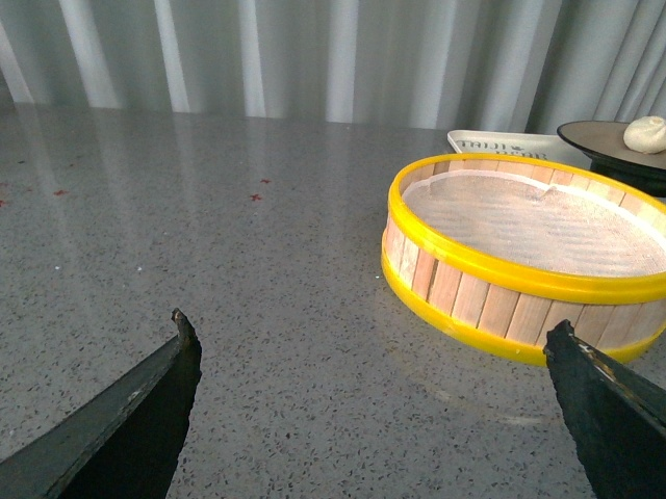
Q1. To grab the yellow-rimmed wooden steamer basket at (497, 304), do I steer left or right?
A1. right

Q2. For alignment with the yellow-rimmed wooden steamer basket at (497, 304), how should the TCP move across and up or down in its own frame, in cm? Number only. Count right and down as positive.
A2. 9.3, 8.8

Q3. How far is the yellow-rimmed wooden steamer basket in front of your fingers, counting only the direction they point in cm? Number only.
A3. 12.8

